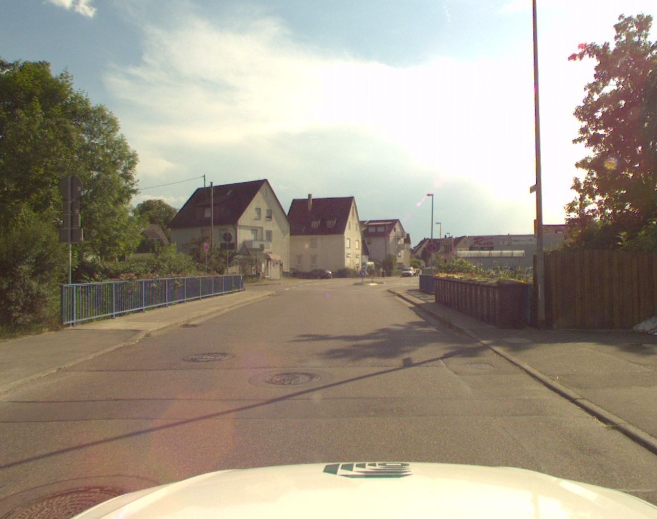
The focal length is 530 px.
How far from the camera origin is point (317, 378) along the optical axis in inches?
293

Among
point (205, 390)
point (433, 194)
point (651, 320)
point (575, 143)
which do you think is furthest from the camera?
point (433, 194)

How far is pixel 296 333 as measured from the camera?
39.6 feet

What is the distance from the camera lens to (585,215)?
2349cm

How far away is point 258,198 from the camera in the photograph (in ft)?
212

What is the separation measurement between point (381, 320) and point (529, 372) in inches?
303

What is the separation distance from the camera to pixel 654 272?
11.4 meters

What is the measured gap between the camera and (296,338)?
11.3 m

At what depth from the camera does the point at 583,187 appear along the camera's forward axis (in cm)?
2456

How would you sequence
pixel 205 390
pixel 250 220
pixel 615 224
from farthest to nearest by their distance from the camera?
pixel 250 220
pixel 615 224
pixel 205 390

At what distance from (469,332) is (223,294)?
57.6 ft

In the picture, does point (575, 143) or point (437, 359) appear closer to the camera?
point (437, 359)

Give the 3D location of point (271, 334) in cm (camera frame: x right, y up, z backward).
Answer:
(-127, -170, -1214)

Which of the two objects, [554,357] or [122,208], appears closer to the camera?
[554,357]

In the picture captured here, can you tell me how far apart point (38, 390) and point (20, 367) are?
4.92 feet

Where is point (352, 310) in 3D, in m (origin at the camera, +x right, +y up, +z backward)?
(0.84, -1.72, -17.89)

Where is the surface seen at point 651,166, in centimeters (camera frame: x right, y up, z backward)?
(1355, 381, -2121)

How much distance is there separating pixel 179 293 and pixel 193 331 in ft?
25.6

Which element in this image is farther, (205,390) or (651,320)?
(651,320)

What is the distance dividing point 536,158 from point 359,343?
5.73m

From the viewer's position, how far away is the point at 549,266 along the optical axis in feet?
39.7

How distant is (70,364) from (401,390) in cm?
566

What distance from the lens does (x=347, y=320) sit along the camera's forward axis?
49.2 ft
